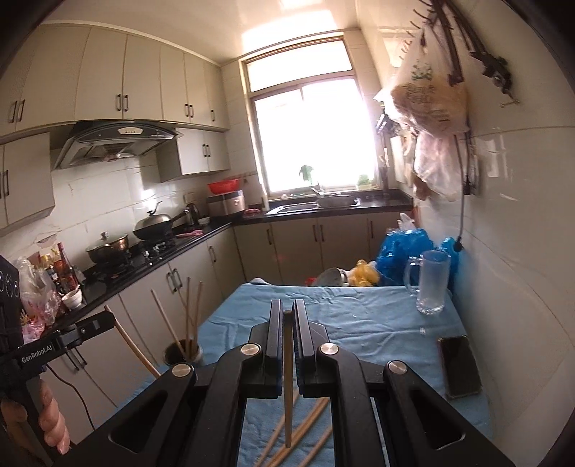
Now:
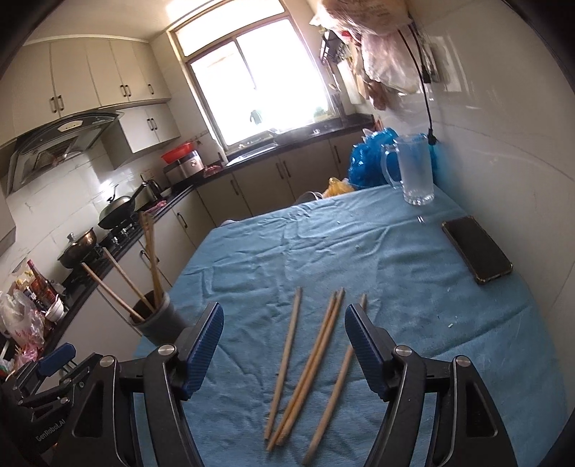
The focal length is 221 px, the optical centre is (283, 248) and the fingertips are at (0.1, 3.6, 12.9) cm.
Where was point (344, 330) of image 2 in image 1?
[330, 411]
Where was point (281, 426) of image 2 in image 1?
[267, 465]
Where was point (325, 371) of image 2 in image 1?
[309, 437]
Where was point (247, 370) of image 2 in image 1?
[251, 421]
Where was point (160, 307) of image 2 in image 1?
[193, 356]
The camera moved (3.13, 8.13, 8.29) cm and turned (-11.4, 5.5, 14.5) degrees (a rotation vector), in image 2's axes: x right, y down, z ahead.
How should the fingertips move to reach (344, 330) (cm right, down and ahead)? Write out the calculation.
Match in image 1: (330, 411)
Lens distortion: too large to triangulate
Depth ~ 26.7 cm
Right of the camera ~ 7.9 cm
Down from the camera ~ 10.7 cm
Offset = (right, down, depth) - fingertips = (7.9, 10.7, 26.7) - (0.1, 3.6, 12.9) = (7.8, 7.1, 13.8) cm
Is that point where the fingertips would close? no
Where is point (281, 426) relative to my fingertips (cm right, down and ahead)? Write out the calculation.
Match in image 1: (267, 465)
Lens distortion: too large to triangulate
Depth ~ 17.9 cm
Right of the camera ~ -0.2 cm
Down from the camera ~ 19.0 cm
Offset = (right, down, depth) - fingertips = (-0.2, 19.0, 17.9) - (0.1, 3.6, 12.9) = (-0.3, 15.4, 5.0) cm
Is that point where the fingertips would close? no
